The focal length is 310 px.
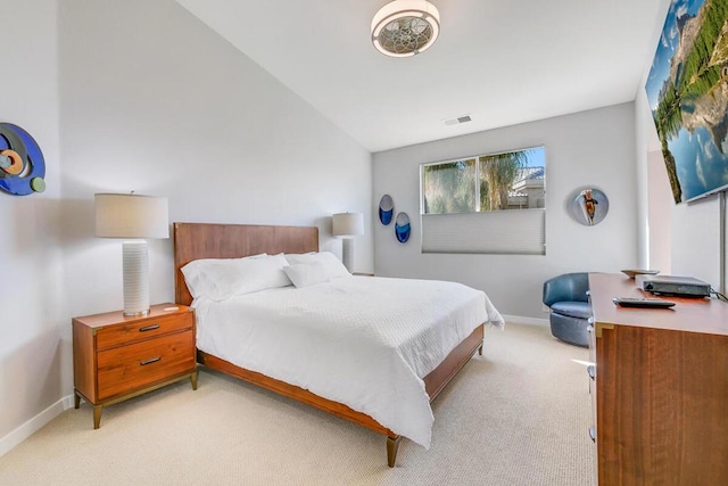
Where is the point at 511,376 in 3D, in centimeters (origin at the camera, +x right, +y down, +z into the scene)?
(127, 115, 268)

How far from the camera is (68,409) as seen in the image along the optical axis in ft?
7.07

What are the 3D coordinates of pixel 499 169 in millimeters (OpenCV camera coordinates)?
(1927, -1048, 4406)

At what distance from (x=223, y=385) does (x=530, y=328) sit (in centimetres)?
361

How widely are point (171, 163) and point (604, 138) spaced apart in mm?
4699

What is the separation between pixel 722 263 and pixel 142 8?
4.10 metres

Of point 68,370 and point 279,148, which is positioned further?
point 279,148

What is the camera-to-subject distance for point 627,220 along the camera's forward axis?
362 centimetres

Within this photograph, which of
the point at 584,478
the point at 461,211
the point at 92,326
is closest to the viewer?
the point at 584,478

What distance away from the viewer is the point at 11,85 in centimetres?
184

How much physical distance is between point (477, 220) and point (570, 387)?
257cm

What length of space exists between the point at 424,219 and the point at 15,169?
14.5ft

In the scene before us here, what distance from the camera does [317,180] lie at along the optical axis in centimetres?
435

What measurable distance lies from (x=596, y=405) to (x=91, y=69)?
137 inches

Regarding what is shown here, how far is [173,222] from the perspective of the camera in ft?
9.03

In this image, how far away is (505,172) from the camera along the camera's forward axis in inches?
172

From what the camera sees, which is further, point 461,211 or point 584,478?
point 461,211

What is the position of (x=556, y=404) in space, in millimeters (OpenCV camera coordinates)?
(1380, 1156, 2225)

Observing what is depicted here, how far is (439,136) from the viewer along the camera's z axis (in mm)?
4734

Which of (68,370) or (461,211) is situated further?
(461,211)

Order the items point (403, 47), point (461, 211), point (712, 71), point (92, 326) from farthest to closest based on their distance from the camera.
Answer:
point (461, 211), point (403, 47), point (92, 326), point (712, 71)

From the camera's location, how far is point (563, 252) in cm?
395

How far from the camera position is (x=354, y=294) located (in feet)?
8.69
